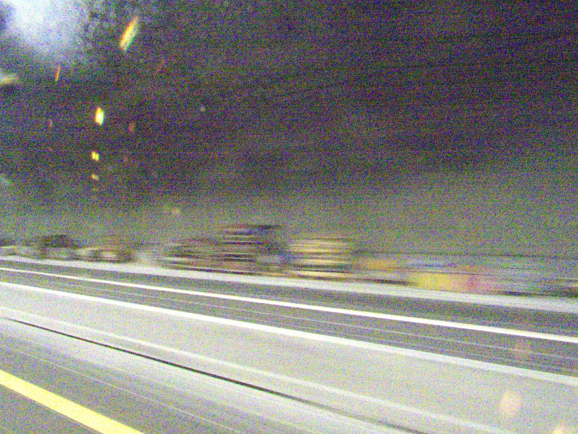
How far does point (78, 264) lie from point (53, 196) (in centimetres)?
640

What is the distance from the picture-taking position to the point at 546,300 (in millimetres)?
7340

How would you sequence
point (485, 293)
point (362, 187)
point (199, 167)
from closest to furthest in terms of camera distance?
point (485, 293), point (362, 187), point (199, 167)

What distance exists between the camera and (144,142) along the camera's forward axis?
1342 centimetres

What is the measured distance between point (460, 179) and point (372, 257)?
2916mm

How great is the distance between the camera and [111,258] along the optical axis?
45.4ft

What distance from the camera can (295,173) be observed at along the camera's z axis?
1124cm

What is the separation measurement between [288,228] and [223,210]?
2736mm

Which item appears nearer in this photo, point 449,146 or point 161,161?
point 449,146

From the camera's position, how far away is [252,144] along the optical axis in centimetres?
1156

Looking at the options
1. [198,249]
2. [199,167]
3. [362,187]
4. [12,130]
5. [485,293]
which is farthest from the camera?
[12,130]

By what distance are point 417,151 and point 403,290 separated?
11.4ft

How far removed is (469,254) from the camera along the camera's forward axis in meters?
9.12

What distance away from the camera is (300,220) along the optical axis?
1142 cm

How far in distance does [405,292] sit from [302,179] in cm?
457

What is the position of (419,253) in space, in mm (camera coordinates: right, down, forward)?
(3395, 927, 9663)

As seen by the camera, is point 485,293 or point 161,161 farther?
point 161,161

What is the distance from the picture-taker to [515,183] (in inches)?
345

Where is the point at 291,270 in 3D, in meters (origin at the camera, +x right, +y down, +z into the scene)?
(0.06, 1.48, 10.35)

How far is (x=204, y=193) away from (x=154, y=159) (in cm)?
260

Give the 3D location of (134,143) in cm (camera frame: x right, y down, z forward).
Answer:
(-601, -274, 1368)

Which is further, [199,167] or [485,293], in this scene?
[199,167]

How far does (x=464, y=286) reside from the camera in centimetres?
789
